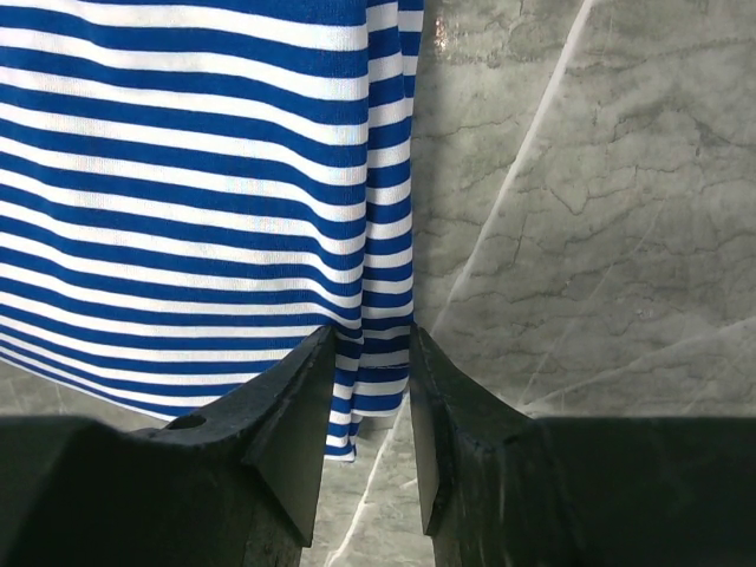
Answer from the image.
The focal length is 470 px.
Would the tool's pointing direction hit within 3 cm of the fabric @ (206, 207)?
No.

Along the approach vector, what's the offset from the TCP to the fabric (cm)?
~2.1 cm.

